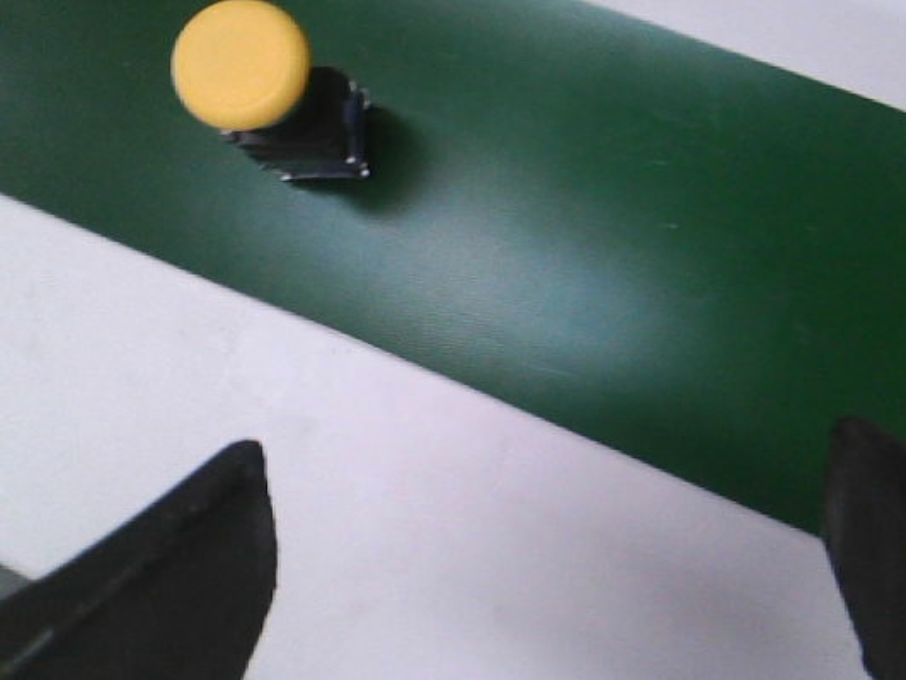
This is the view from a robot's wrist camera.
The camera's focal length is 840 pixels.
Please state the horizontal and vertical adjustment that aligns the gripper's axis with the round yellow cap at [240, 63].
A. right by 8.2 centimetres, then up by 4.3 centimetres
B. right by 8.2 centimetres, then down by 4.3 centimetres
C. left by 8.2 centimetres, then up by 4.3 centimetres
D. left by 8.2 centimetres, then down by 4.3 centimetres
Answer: C
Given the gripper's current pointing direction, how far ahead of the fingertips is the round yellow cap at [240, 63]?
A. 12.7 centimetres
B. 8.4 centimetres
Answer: A
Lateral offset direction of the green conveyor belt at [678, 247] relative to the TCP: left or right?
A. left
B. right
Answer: B
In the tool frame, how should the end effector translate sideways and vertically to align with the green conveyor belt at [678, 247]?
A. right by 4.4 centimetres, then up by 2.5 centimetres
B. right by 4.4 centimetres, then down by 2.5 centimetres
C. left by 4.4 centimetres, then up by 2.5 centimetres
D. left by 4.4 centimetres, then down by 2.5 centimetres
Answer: B
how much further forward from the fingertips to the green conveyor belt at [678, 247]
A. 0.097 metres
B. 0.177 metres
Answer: B
